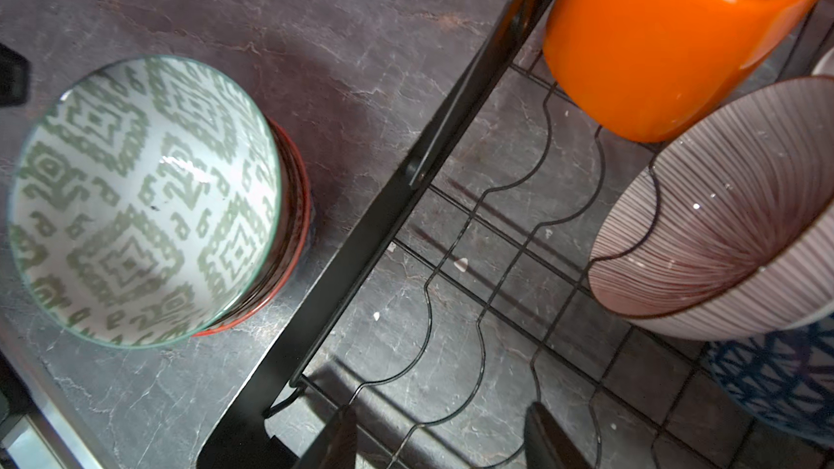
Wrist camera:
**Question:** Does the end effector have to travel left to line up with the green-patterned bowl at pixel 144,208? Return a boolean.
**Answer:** True

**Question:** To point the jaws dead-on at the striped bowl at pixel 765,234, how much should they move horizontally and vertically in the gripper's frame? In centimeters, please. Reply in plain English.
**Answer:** In the tool frame, pointing the fingers straight at the striped bowl at pixel 765,234 calls for a shift of 15.3cm to the right and 2.1cm up.

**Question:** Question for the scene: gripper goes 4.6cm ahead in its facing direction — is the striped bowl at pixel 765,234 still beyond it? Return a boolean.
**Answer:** True

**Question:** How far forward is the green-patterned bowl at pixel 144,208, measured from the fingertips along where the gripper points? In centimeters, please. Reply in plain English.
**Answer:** The green-patterned bowl at pixel 144,208 lies ahead of the gripper tips, along the gripper axis, by 10.4cm.

